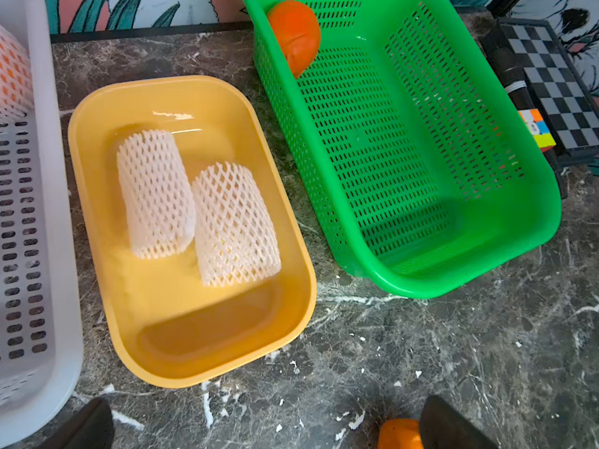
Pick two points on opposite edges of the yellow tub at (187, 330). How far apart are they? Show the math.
Real size ≈ 16.2 cm
Opposite edges: (91, 251), (287, 198)
Size in the image = √((287 − 91)² + (251 − 198)²) = 203 px
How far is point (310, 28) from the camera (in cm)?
35.9
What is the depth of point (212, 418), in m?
0.28
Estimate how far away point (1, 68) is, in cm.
26.5
